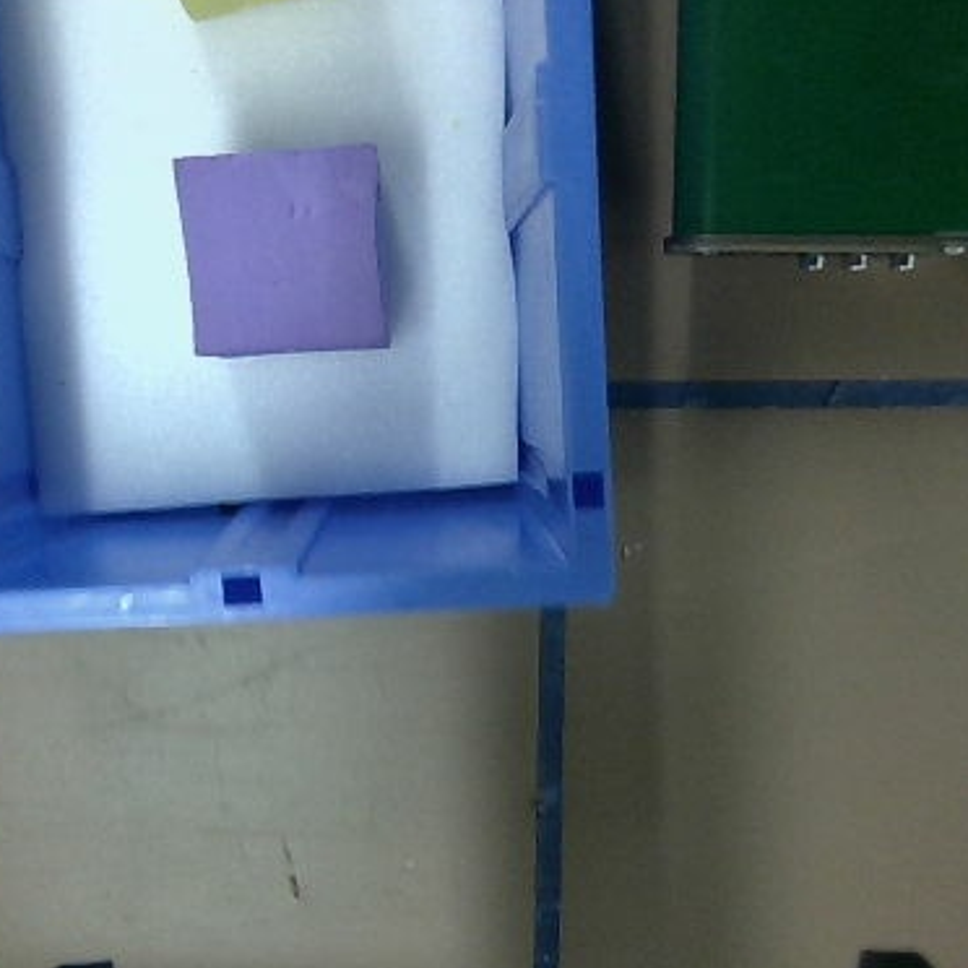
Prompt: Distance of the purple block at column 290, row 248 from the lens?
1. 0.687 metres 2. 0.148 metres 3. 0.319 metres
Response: 3

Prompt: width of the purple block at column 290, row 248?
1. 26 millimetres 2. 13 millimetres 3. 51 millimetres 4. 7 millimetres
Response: 3

